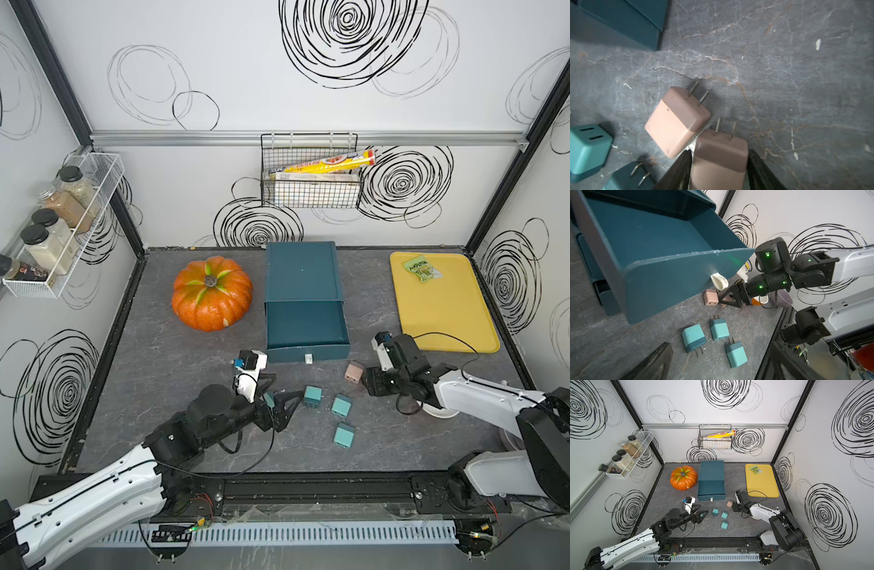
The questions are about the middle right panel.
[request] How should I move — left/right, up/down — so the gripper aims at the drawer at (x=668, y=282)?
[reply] Left: 4.0 cm; up: 5.4 cm.
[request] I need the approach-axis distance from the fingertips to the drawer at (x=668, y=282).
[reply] About 1.1 cm.
